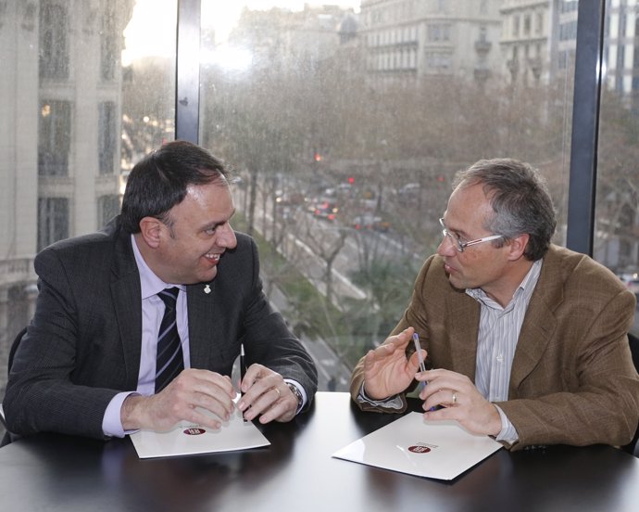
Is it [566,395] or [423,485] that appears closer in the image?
[423,485]

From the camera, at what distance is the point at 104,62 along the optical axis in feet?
12.4

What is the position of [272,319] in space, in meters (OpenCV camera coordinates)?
(-0.16, 0.21, 2.83)

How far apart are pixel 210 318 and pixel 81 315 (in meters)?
0.43

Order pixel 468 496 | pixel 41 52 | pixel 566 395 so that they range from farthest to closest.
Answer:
pixel 41 52, pixel 566 395, pixel 468 496

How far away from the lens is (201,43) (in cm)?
388

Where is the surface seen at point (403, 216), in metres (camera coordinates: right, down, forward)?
(0.41, -0.19, 4.10)

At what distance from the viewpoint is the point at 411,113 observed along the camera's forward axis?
402 centimetres

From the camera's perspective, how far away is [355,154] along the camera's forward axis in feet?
13.2

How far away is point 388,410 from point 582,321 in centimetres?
64

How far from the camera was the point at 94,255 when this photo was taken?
8.46 ft

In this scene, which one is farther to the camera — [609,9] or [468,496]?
[609,9]

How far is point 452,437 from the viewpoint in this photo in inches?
83.6

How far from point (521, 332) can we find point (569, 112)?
1.80m

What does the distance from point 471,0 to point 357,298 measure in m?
1.54

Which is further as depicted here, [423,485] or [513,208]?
[513,208]

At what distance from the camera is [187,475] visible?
185 centimetres

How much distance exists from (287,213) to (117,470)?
2.32 meters

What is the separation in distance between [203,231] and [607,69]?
2.25 metres

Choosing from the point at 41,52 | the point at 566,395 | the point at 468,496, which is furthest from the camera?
the point at 41,52

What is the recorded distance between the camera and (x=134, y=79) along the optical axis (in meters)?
3.81

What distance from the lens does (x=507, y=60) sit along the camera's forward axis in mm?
4008

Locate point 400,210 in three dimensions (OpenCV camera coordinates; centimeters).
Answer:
(40, -22, 409)
